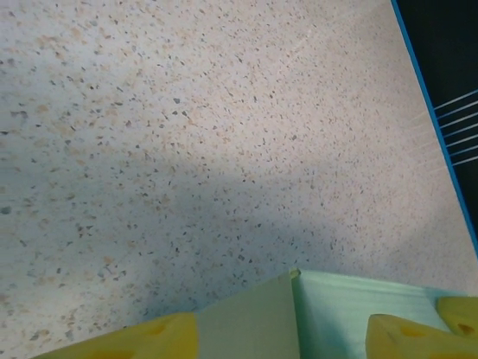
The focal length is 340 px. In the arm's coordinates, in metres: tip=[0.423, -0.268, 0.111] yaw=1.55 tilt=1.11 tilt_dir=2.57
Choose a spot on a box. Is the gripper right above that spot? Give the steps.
Box: at (251, 346)
Where the gripper would land: (281, 330)
Offset right in the image: about 0.004 m
Offset up in the image: about -0.004 m
Image right, in the arm's axes = (cos(yaw), sin(yaw)) = (cos(1.55), sin(1.55)) = (0.021, 1.000)
Image up, in the arm's axes = (-sin(yaw), cos(yaw)) = (-1.000, 0.021)
Move = offset right * image right + offset up * image up = 0.004 * (0.021, 1.000) + (-0.004) * (-1.000, 0.021) = (0.004, 0.004) m
New position = tip + move = (0.423, -0.268) + (0.004, 0.004) = (0.427, -0.264) m
Distance to move = sqrt(0.004^2 + 0.004^2) = 0.006 m
Lined up (within 0.02 m)? 0.006 < 0.02, so yes
